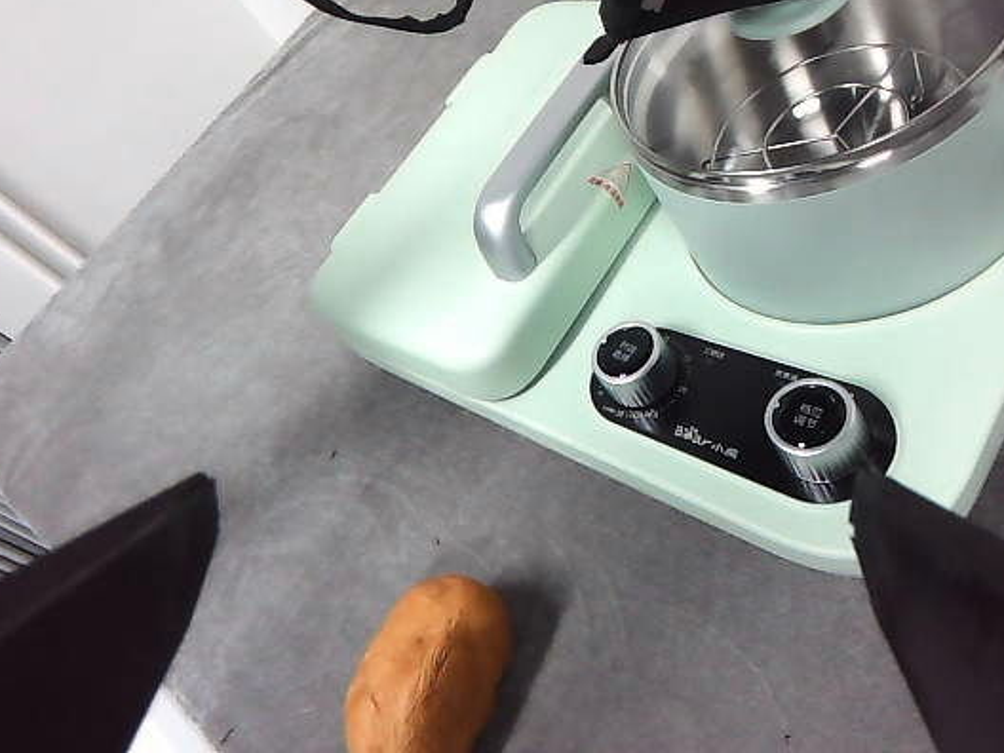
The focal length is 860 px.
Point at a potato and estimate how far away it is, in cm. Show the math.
Pixel: (432, 664)
Opposite edges: (367, 650), (497, 695)
Size in pixels = √((497 - 367)² + (695 - 650)²) = 138 px
True size ≈ 5.9 cm
Depth = focal length · true size / size in pixels = 860 · 5.9 / 138 = 36.8 cm
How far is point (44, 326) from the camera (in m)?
0.836
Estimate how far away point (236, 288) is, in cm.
70.4
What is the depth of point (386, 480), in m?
0.495
